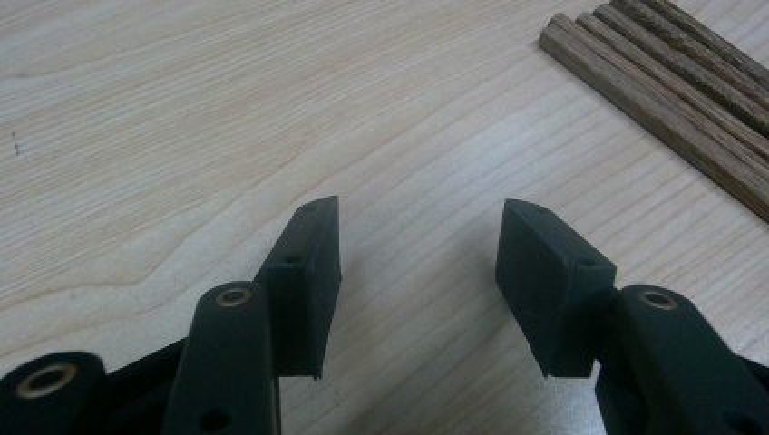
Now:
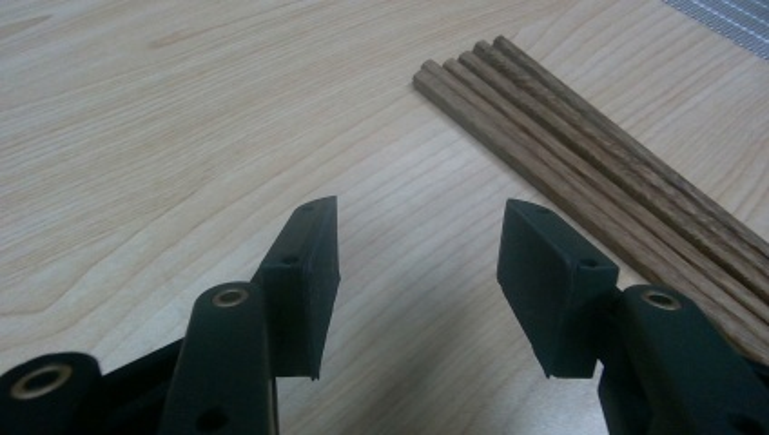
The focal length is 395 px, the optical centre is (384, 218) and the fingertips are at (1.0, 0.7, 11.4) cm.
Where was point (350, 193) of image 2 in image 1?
[472, 166]
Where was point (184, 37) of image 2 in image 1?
out of view
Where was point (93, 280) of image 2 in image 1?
[188, 252]
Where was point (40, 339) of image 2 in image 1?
[138, 314]
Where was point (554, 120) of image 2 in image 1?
[722, 88]
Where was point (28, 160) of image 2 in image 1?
[113, 117]
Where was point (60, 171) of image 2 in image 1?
[147, 129]
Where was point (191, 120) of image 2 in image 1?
[284, 77]
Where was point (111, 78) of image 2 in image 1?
[195, 29]
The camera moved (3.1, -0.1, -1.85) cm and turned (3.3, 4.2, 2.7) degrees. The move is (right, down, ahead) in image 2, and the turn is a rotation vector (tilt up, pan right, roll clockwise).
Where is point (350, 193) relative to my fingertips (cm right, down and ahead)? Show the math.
Match in image 1: (472, 166)
Lens distortion: small
Without the rotation = (472, 166) rotated by (-3.3, -4.2, -2.7) degrees = (440, 186)
Parallax in x = 440 - 350 = 90 px
Pixels from centre = 440 - 384 = 56 px
Depth = (focal length * move right - pixels from centre * move ahead) / parallax = (395 * 3.1 - 56 * (-1.85)) / 90 = (1224.5 - (-103.6)) / 90 = 1328.1 / 90 = 14.8 cm
Right of the camera = (x - centre x) * depth / focal length = (350 - 384) * 14.8 / 395 = -1.3 cm
Down from the camera = (y - centre y) * depth / focal length = (193 - 218) * 14.8 / 395 = -0.9 cm
Offset = (right, down, depth) - fingertips = (-1.3, -0.9, 14.8) - (1.0, 0.7, 11.4) = (-2.3, -1.6, 3.4) cm
Between the fingers? no
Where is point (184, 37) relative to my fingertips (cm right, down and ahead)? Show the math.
Match in image 1: out of view, so can't triangulate
Depth ~ 19.1 cm
Right of the camera = (x - centre x) * depth / focal length = (184 - 384) * 19.1 / 395 = -9.7 cm
Down from the camera = (y - centre y) * depth / focal length = (37 - 218) * 19.1 / 395 = -8.8 cm
Offset = (right, down, depth) - fingertips = (-9.7, -8.8, 19.1) - (1.0, 0.7, 11.4) = (-10.7, -9.5, 7.7) cm
Between the fingers? no
